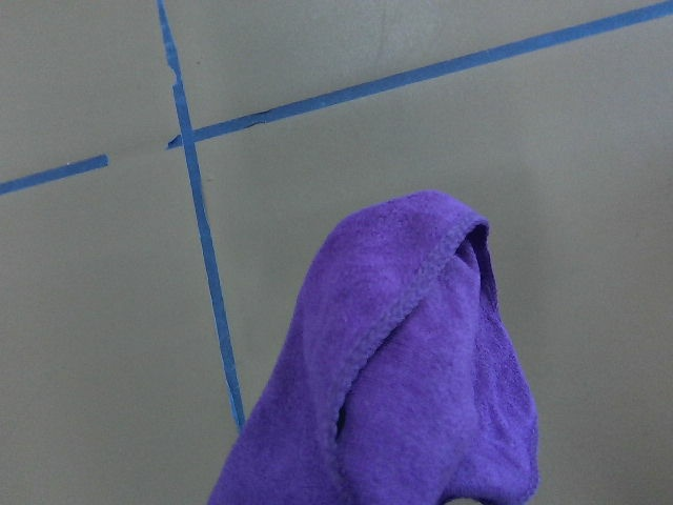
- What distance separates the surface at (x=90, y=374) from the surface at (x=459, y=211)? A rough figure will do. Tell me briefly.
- Around 33 centimeters.
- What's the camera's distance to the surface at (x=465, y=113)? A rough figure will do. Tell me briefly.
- Roughly 35 centimeters from the viewpoint.
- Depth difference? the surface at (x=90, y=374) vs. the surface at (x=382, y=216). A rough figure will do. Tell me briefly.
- The surface at (x=90, y=374) is farther by 18 centimeters.
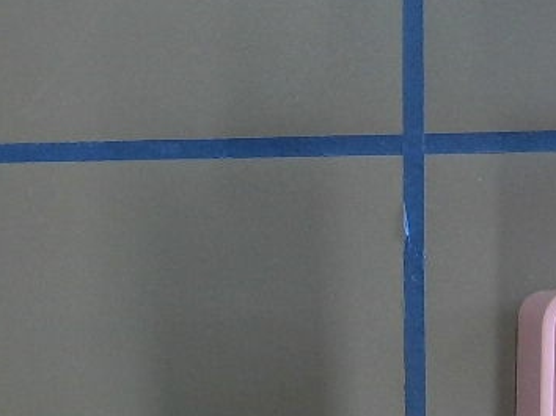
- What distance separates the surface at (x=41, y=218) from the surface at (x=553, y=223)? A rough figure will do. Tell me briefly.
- Around 25 centimeters.
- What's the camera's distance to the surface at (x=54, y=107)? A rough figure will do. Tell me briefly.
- Roughly 38 centimeters from the viewpoint.
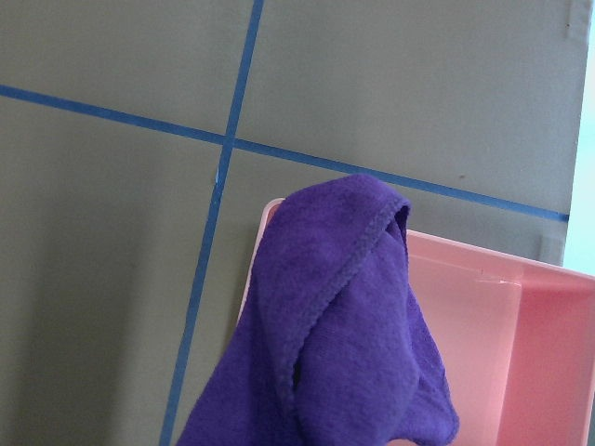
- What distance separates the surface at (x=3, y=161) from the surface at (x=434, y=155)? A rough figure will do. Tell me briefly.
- Around 44 centimeters.
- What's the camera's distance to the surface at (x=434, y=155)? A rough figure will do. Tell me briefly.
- Roughly 49 centimeters from the viewpoint.
